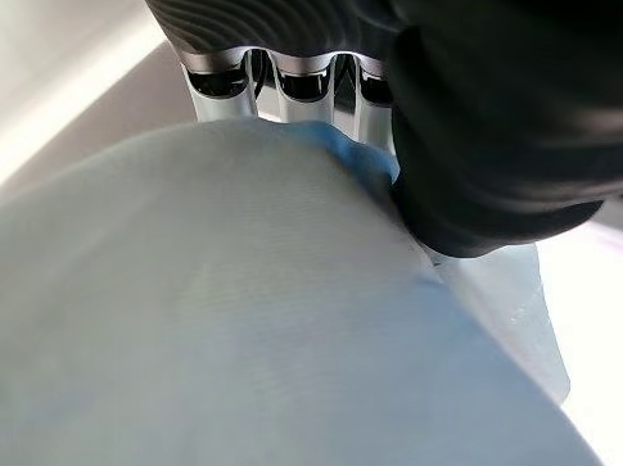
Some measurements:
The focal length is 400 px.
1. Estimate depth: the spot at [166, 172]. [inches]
I'd say 3.9 inches.
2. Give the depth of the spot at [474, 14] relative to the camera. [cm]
Looks like 4.2 centimetres.
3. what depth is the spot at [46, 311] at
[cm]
I'd estimate 9.3 centimetres.
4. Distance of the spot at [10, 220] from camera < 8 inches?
Yes.
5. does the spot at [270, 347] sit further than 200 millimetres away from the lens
No.
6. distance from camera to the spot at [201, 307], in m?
Somewhere near 0.089 metres.
